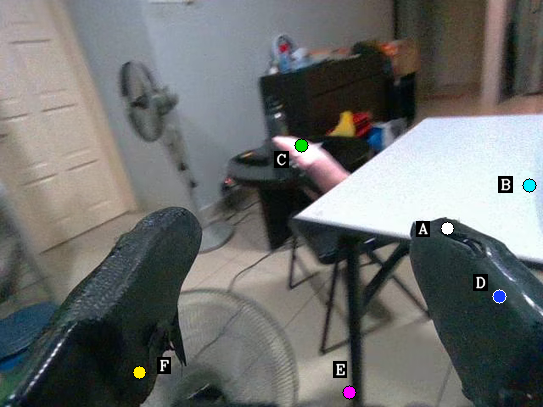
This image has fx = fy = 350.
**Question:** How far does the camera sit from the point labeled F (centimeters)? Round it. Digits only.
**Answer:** 7

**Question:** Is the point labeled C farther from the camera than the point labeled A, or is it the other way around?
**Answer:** point labeled C

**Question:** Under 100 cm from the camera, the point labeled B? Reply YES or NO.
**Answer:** YES.

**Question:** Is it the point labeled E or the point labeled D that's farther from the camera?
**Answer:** point labeled E

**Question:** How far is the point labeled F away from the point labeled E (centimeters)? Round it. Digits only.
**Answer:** 107

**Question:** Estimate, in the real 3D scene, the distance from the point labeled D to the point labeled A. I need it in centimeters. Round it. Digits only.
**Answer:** 2

